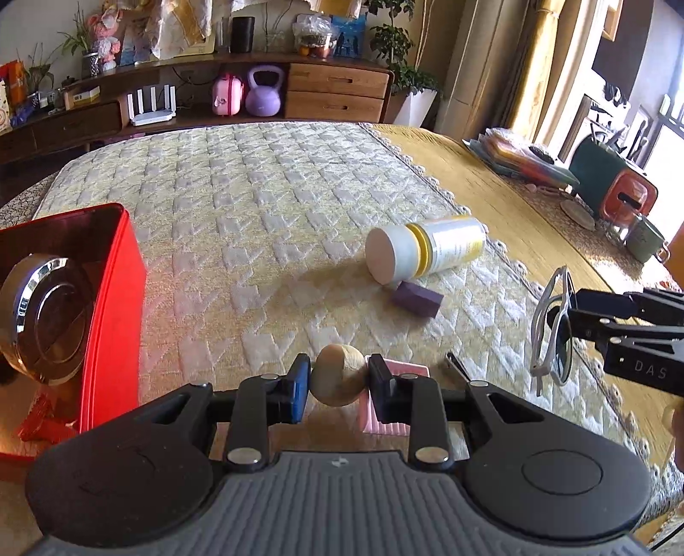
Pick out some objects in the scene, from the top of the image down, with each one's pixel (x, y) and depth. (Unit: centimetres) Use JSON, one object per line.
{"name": "pink toy suitcase", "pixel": [228, 90], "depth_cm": 125.4}
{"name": "purple kettlebell", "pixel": [261, 101], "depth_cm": 132.5}
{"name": "white wifi router", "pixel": [142, 118], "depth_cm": 125.1}
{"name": "red box", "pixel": [101, 238], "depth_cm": 19.7}
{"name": "white pill bottle", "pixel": [394, 253], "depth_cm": 22.7}
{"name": "purple block", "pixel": [421, 301], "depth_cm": 23.3}

